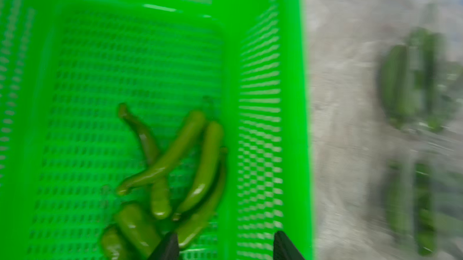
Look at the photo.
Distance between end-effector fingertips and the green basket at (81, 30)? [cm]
Around 24.2 centimeters to the green basket at (81, 30).
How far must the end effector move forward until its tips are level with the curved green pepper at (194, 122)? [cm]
11.1 centimeters along the approach axis.
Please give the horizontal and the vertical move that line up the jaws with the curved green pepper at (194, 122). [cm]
That's 3.1 centimeters to the left and 0.5 centimeters up.
